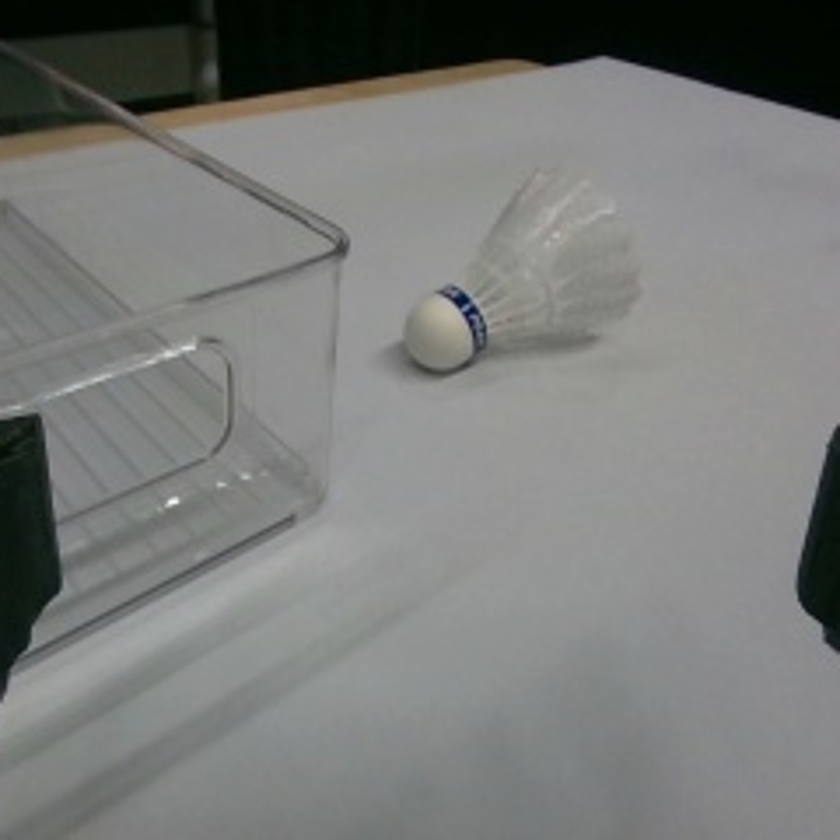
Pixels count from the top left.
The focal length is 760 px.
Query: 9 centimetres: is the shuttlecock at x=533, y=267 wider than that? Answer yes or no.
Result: No
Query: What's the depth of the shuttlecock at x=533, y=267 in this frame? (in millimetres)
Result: Around 261 millimetres
